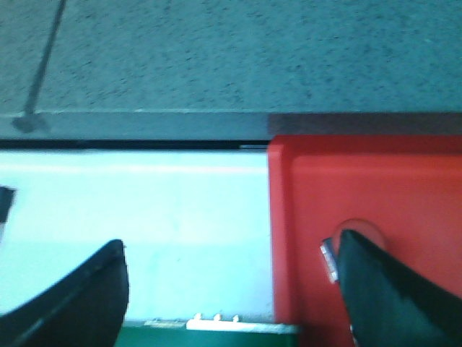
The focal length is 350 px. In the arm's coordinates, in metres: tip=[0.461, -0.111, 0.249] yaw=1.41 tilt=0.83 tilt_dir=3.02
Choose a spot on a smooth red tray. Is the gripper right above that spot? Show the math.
Smooth red tray: pixel (397, 182)
Going straight down, the gripper lands at: (249, 316)
Gap right in the image ≈ 0.149 m
Gap up in the image ≈ 0.118 m
Image right, in the arm's axes = (cos(yaw), sin(yaw)) = (cos(1.41), sin(1.41)) = (0.160, 0.987)
Image up, in the arm's axes = (-sin(yaw), cos(yaw)) = (-0.987, 0.160)
Move = gap right * image right + gap up * image up = 0.149 * (0.160, 0.987) + 0.118 * (-0.987, 0.160) = (-0.093, 0.166) m
Target = tip + move = (0.461, -0.111) + (-0.093, 0.166) = (0.368, 0.055) m
Distance to move = sqrt((-0.093)^2 + 0.166^2) = 0.190 m
Lined up (within 0.02 m)? 0.190 >= 0.02, so no
